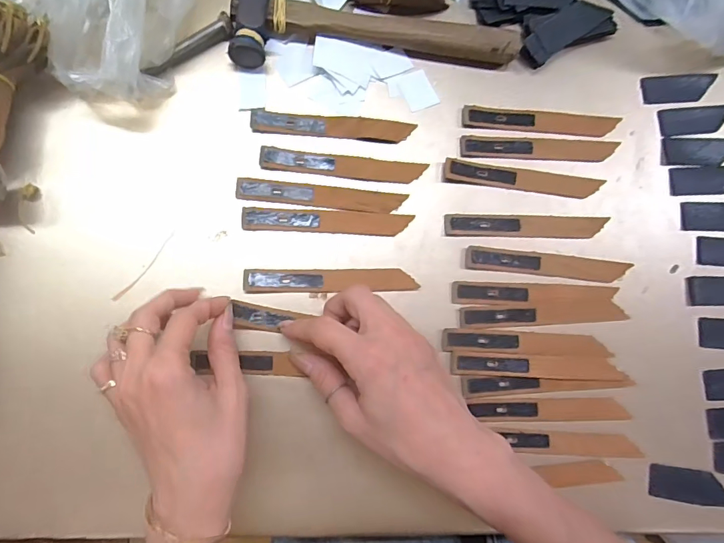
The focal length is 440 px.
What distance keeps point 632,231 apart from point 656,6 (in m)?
0.182

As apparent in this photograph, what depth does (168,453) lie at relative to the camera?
22.8 centimetres

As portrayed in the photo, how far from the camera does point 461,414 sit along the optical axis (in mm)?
264

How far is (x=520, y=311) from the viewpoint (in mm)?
342

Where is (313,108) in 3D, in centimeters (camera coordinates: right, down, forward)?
(-3.8, -12.5, 33.6)

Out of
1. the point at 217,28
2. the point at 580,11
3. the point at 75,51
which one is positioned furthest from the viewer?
the point at 580,11

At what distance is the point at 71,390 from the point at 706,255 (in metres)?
0.482

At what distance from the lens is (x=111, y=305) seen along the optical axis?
0.297 metres

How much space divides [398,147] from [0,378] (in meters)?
0.328

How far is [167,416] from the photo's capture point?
8.89 inches

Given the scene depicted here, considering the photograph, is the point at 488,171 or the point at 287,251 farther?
the point at 488,171

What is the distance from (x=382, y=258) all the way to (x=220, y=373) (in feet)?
0.465

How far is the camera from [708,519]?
1.119 ft

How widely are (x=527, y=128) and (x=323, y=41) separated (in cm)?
17.3

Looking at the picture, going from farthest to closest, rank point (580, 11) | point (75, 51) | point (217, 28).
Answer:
point (580, 11) > point (217, 28) > point (75, 51)

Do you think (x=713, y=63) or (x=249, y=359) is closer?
(x=249, y=359)

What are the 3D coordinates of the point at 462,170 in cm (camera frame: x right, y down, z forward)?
(7.5, -7.7, 34.6)

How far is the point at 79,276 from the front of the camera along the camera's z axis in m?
0.294

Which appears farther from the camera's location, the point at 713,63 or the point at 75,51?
the point at 713,63

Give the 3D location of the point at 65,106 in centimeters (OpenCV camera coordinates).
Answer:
(-21.7, -12.1, 30.3)

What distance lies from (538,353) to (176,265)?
27.2 centimetres

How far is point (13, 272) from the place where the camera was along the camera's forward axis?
0.937 feet

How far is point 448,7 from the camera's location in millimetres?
365
